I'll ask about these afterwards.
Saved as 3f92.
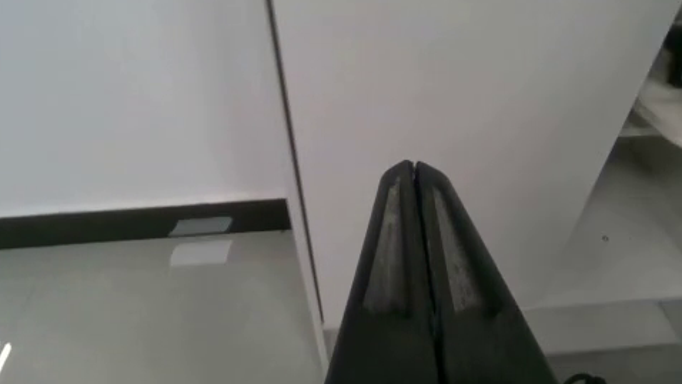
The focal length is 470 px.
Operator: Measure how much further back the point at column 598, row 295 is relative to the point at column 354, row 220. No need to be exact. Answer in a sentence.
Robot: The additional distance from the camera to the point at column 598, row 295, beyond the point at column 354, row 220, is 0.08 m.
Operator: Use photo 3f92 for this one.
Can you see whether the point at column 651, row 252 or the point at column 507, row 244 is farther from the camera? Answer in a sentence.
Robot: Measured from the camera, the farther of the point at column 651, row 252 and the point at column 507, row 244 is the point at column 651, row 252.
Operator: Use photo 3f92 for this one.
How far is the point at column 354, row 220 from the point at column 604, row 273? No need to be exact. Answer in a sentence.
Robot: Going straight from the point at column 354, row 220 to the point at column 604, row 273 covers 0.27 m.
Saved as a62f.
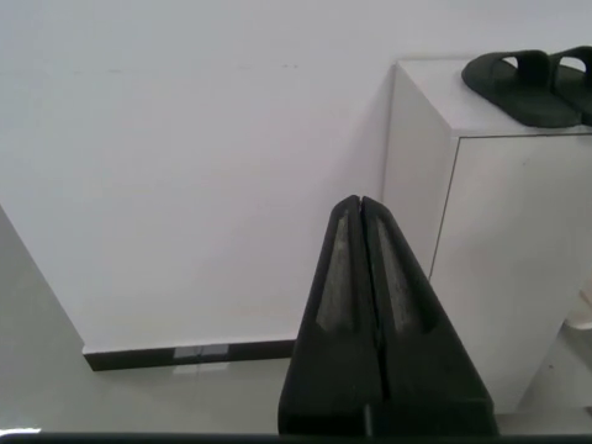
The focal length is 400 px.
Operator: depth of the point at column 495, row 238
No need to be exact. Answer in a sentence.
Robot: Looking through the camera, the point at column 495, row 238 is about 0.38 m away.
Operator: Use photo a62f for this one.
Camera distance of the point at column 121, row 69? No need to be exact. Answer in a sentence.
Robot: Seen from the camera, the point at column 121, row 69 lies at a depth of 0.46 m.
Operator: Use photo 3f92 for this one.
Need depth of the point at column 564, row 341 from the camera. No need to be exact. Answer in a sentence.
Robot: The estimated depth of the point at column 564, row 341 from the camera is 0.48 m.
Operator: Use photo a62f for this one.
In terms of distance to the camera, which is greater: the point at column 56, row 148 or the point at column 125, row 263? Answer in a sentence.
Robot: As for the point at column 56, row 148 and the point at column 125, row 263, the farther away is the point at column 125, row 263.
